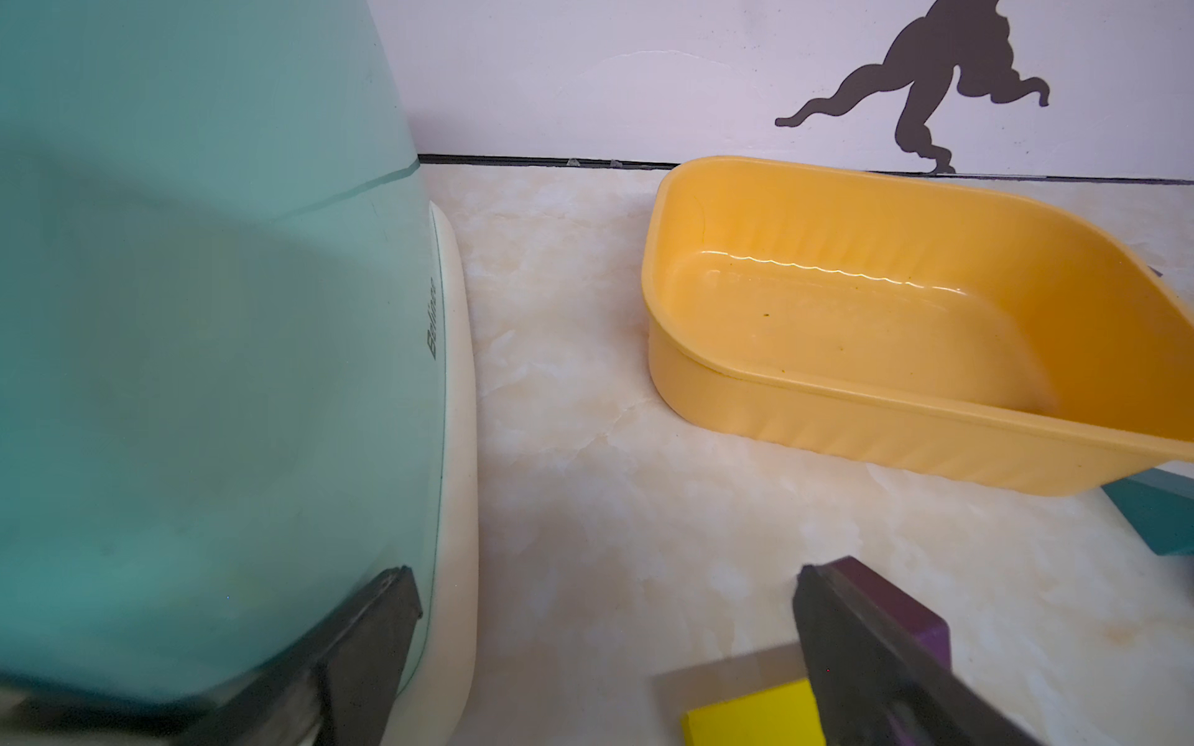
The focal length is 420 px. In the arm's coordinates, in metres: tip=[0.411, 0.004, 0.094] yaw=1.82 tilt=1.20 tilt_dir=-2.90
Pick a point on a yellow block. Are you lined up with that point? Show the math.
Yellow block: pixel (768, 718)
Where the gripper would land if lowered vertically: (596, 656)
Gap right in the image ≈ 0.055 m
Gap up in the image ≈ -0.018 m
Image right, in the arm's axes = (cos(yaw), sin(yaw)) = (cos(1.82), sin(1.82)) = (-0.247, 0.969)
Image up, in the arm's axes = (-sin(yaw), cos(yaw)) = (-0.969, -0.247)
Move = gap right × image right + gap up × image up = 0.055 × (-0.247, 0.969) + (-0.018) × (-0.969, -0.247) = (0.004, 0.058) m
Goal = tip + move = (0.411, 0.004) + (0.004, 0.058) = (0.415, 0.062) m
Length of the move = √(0.004² + 0.058²) = 0.058 m
Lined up (within 0.02 m)? 0.058 ≥ 0.02, so no
